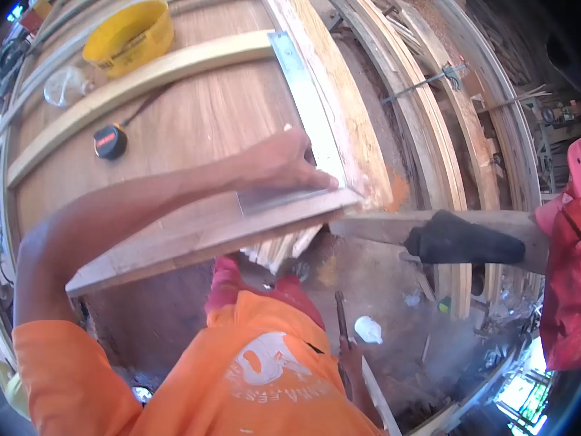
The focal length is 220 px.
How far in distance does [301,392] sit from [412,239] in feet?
1.497

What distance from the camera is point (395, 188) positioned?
1.595m

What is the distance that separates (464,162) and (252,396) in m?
2.122

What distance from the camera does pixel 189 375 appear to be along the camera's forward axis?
0.650 ft

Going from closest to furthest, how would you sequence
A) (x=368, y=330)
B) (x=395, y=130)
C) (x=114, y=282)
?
(x=114, y=282) → (x=368, y=330) → (x=395, y=130)

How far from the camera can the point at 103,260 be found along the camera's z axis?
0.250 meters

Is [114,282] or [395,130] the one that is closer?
[114,282]

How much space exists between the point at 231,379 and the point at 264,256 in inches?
37.46

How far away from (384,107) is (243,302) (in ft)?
5.980

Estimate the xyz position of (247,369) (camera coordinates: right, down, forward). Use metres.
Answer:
(-0.056, 0.203, 0.247)

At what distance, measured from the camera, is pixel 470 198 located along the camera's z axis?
4.915ft

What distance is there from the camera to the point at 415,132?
3.777 ft

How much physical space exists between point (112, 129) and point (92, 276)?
239 mm

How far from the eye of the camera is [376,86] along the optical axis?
1603 millimetres

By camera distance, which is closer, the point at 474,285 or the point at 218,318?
the point at 218,318

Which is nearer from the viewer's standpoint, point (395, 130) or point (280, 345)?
point (280, 345)

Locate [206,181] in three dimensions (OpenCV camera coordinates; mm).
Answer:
(-76, -34, 192)

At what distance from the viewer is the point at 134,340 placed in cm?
126.5

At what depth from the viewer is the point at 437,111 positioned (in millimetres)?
1092

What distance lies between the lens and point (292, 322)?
0.449 meters

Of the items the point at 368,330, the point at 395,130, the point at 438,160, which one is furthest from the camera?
the point at 395,130

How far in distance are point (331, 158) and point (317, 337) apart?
15.34 inches

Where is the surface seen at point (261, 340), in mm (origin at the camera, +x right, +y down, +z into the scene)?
(-46, 203, 330)
